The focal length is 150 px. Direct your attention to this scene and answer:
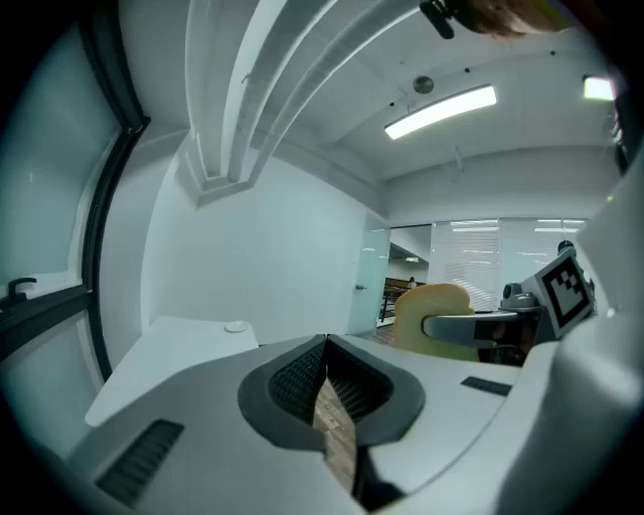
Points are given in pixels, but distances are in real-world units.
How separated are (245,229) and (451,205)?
3117mm

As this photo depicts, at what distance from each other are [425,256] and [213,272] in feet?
16.510

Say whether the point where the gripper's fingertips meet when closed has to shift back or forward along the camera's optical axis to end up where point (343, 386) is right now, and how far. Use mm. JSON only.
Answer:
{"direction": "back", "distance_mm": 31}

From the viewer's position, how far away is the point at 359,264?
253.5cm

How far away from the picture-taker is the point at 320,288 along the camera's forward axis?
214.8cm

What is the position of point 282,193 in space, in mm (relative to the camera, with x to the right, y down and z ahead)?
(-521, -819, 1801)

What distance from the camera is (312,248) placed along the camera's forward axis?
2.056 meters

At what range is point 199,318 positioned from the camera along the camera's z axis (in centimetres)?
131.8

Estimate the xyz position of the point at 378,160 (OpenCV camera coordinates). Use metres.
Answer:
(1.077, -1.903, 2.555)

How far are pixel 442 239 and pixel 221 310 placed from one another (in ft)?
10.776

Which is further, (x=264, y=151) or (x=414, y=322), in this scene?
(x=264, y=151)

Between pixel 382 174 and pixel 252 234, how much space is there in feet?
9.384

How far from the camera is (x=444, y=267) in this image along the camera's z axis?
205.3cm

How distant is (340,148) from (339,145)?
5.9cm

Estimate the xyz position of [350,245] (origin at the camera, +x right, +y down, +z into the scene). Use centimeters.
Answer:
(44.1, -19.8, 242.3)

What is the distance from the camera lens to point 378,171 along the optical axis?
2.874 meters

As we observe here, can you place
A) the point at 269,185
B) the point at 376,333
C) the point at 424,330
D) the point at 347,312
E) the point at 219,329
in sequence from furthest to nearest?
1. the point at 376,333
2. the point at 347,312
3. the point at 269,185
4. the point at 219,329
5. the point at 424,330

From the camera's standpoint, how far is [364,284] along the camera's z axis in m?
2.612

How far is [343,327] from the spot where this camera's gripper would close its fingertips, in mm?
2592

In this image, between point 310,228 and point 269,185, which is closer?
point 269,185

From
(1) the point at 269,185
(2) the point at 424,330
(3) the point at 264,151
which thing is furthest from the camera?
(1) the point at 269,185

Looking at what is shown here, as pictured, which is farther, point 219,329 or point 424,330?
point 219,329

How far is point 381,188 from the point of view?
2996 mm

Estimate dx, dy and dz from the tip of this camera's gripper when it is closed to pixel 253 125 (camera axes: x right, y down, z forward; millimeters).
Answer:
(-450, -891, 611)

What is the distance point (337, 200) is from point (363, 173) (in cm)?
105.7

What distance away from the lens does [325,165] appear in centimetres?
224.4

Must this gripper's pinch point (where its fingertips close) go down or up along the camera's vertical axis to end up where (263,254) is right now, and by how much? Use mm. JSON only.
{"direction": "up", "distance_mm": 90}
